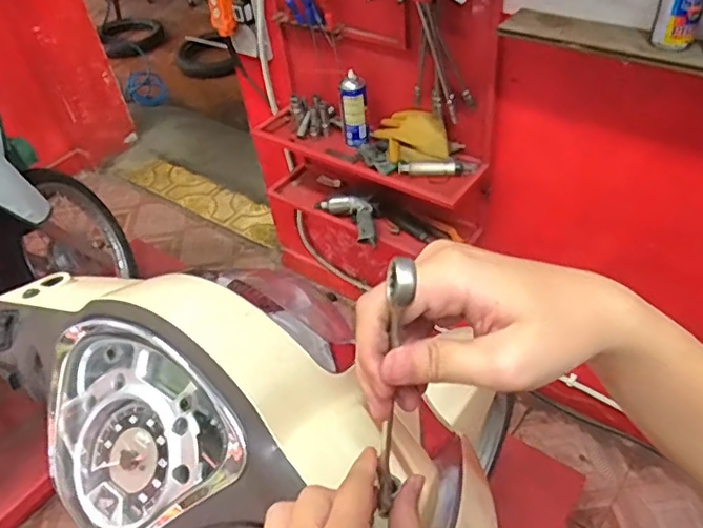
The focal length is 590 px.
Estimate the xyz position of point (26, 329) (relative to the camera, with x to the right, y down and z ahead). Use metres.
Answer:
(-0.274, 0.056, 0.508)

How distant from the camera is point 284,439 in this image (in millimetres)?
382

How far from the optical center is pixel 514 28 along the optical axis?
99.0 centimetres

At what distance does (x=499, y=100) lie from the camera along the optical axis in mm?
1194

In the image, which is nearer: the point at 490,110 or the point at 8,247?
the point at 490,110

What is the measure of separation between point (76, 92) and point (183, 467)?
2477 millimetres

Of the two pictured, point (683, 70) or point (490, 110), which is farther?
point (490, 110)

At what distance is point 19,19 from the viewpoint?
222.6 centimetres

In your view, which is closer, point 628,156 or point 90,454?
point 90,454

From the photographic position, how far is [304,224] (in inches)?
75.61

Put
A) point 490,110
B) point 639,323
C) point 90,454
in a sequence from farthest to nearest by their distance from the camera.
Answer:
point 490,110
point 90,454
point 639,323

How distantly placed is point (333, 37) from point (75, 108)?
5.357ft

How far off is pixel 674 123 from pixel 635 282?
0.430 metres

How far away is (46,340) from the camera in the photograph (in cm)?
49.4

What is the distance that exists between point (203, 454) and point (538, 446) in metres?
1.332

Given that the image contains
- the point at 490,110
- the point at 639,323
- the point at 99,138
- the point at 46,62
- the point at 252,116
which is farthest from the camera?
the point at 99,138

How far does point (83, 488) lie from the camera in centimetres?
45.0

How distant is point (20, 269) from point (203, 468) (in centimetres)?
134.2

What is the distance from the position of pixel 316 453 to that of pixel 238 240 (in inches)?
78.86

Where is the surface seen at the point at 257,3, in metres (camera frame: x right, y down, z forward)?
(-0.224, -0.626, 1.421)

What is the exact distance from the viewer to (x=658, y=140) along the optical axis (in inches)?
41.15

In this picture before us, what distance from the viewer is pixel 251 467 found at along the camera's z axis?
1.254 feet

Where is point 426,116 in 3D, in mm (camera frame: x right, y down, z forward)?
(166, -327, 1294)
